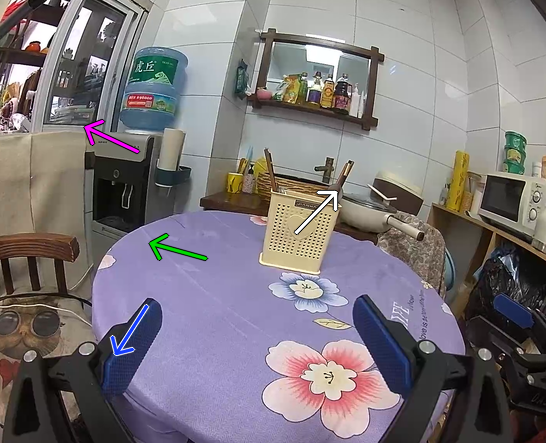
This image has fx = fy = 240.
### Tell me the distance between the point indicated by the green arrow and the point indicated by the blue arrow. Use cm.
45.8 cm

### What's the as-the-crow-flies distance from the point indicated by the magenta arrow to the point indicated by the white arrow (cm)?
108.3 cm

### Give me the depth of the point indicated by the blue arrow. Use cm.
6.0 cm

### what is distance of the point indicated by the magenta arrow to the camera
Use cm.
77.1 cm

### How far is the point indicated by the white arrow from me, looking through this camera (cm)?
51.2 cm

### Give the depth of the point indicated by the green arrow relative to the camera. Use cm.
46.8 cm

